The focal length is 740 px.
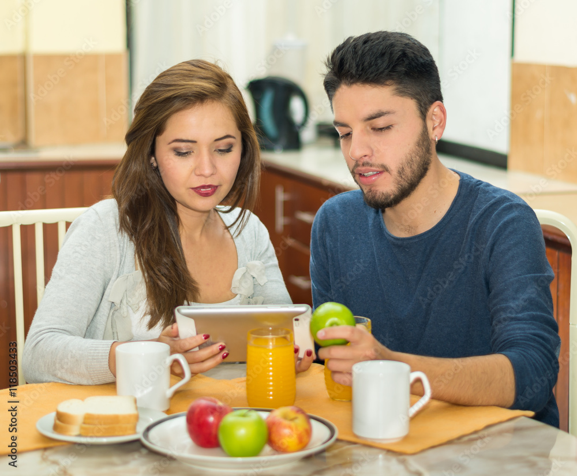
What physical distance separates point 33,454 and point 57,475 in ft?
0.25

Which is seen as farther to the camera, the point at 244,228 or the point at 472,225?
the point at 244,228

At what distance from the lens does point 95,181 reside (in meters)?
3.14

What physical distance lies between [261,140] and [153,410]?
7.88 ft

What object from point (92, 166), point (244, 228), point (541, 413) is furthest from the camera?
point (92, 166)

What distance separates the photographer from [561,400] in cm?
197

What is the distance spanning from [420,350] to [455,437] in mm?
483

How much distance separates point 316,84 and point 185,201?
2.42m

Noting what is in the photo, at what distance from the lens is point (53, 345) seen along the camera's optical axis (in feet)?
4.19

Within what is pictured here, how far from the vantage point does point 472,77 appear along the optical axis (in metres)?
3.09

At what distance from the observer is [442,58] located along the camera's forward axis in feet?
10.9

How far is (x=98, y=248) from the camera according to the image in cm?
147

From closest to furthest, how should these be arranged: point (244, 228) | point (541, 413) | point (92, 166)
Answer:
1. point (541, 413)
2. point (244, 228)
3. point (92, 166)

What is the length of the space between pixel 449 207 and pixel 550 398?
0.41 meters

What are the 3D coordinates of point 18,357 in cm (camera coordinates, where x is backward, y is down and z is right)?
(-163, 26, -60)

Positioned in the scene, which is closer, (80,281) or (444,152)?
(80,281)

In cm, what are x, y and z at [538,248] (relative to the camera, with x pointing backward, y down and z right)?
(-132, 2, 44)

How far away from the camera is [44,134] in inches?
135

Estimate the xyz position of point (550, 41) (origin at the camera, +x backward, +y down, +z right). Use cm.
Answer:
(-239, -63, 85)

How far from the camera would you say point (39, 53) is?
3342mm

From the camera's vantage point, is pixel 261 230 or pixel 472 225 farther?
pixel 261 230

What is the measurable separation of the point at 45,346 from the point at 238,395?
0.36m

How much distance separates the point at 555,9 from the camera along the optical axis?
233 centimetres
